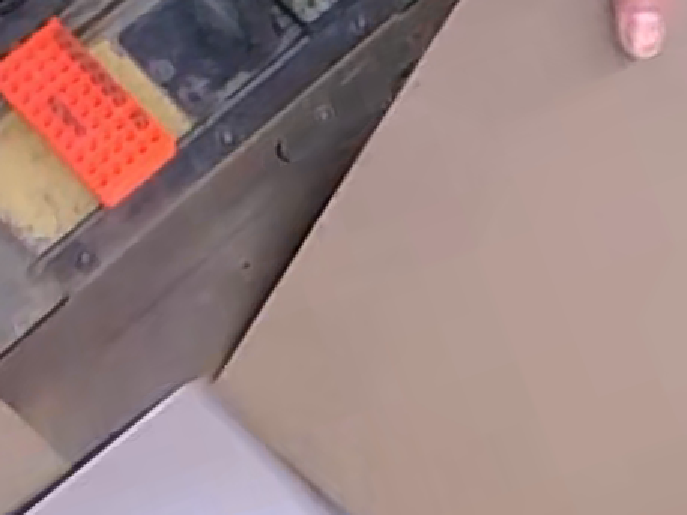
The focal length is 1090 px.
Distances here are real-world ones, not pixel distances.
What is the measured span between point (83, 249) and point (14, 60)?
0.401 feet

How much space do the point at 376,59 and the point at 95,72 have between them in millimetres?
169

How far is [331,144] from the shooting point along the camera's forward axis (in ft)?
2.117

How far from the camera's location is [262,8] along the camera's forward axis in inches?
27.64

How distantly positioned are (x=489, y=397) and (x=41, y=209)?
0.291 meters

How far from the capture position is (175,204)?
0.629 meters

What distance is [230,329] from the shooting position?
60.4 centimetres

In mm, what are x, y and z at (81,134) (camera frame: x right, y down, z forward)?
(-151, -71, 621)

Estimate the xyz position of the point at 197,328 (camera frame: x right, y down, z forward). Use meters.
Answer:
(-0.081, 0.039, 0.605)

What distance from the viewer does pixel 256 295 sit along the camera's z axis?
2.009 ft

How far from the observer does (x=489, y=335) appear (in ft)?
2.151

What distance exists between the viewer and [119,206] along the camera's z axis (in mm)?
624

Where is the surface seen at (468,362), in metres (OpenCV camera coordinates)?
(0.073, 0.062, 0.664)

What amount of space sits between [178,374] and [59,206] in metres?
0.136

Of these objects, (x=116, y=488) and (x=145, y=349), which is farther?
(x=116, y=488)

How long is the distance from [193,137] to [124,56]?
0.267 ft

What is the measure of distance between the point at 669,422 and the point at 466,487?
0.409 ft

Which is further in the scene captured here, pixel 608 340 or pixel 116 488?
pixel 116 488

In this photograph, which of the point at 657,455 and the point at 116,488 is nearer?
the point at 657,455

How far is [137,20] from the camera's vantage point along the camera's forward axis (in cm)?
68.5

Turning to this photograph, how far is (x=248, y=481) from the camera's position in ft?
2.286
